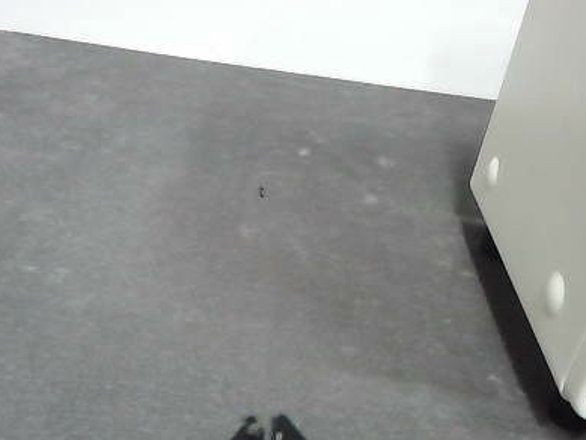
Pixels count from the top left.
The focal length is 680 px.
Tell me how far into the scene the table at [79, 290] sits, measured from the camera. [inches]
13.6 in

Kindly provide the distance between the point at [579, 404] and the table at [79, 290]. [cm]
23.8 cm

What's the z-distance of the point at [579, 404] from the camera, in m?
0.271 m

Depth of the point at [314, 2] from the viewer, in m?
0.690 m

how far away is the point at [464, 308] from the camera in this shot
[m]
0.379 m

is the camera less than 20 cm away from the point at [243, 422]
nope

